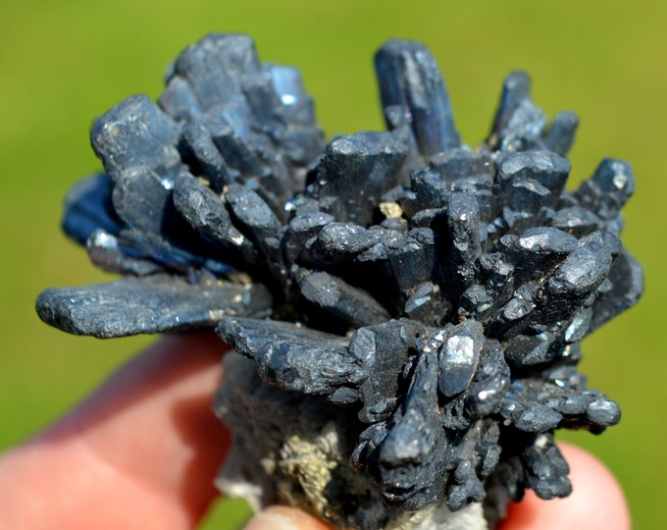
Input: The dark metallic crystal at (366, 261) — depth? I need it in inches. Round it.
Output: Around 5 in
